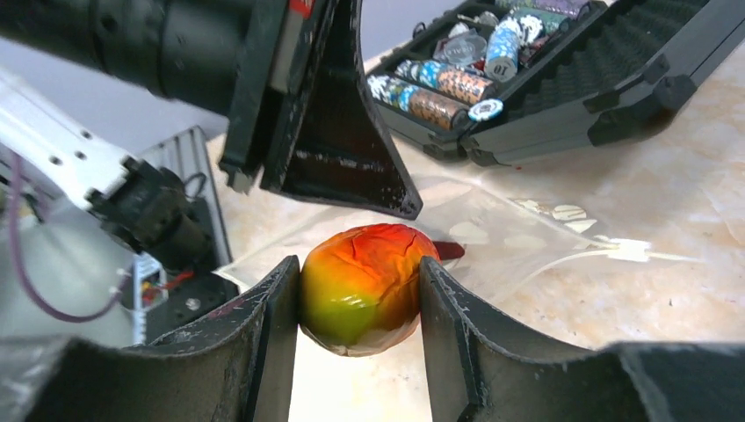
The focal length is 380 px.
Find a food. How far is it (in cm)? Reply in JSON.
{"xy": [360, 268], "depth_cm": 12.3}
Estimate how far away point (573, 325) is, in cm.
33.2
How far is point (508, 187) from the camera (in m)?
0.440
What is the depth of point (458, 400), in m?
0.083
